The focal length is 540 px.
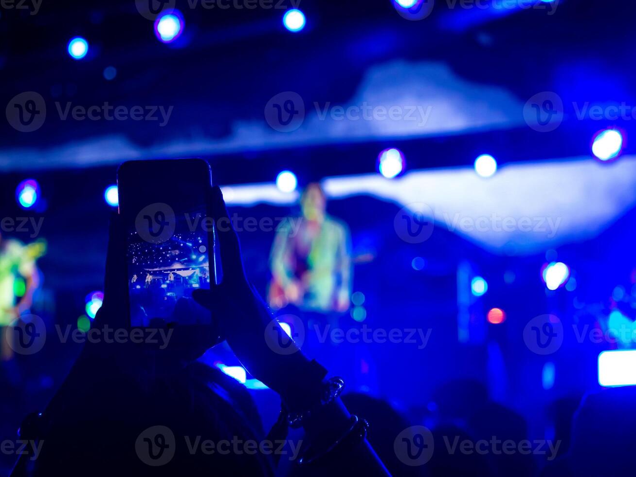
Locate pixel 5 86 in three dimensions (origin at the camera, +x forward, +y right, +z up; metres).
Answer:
(5.12, -2.98, 1.45)

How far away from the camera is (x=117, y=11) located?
4309 millimetres

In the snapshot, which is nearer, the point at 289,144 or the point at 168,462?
the point at 168,462

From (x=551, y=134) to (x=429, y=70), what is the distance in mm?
1332

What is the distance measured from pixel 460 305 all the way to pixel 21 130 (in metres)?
5.31

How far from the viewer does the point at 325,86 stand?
5.33 m

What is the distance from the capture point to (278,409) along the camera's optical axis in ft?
2.54

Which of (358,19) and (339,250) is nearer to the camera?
(358,19)

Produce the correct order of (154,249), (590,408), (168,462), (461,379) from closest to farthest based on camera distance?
(168,462), (154,249), (590,408), (461,379)

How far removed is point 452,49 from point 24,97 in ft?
14.0

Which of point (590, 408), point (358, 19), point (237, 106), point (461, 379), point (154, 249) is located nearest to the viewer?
point (154, 249)

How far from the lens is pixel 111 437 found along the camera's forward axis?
641mm

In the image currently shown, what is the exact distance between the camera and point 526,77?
507 cm

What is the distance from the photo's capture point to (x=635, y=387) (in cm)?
148

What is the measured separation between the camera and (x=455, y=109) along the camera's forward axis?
5265mm

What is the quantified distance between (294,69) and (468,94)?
1718 millimetres

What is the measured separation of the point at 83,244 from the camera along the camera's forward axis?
6400mm

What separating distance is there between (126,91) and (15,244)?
2.18 meters

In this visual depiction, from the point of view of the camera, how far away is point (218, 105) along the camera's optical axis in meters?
5.56

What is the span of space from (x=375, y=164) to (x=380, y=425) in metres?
3.62

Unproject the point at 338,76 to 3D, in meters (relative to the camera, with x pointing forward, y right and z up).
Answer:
(5.29, 0.21, 1.60)

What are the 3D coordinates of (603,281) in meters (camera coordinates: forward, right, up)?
(5.63, 2.99, -0.45)

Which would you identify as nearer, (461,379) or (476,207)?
(461,379)
